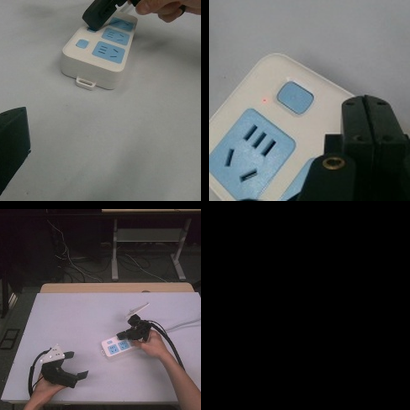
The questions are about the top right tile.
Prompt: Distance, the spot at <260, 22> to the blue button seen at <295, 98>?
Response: 9.4 centimeters

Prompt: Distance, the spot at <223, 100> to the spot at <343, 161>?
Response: 13.1 centimeters

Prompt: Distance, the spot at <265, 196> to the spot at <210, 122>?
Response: 5.0 centimeters

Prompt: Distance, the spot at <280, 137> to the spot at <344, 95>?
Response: 3.4 centimeters

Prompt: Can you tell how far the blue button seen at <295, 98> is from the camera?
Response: 12.9 centimeters

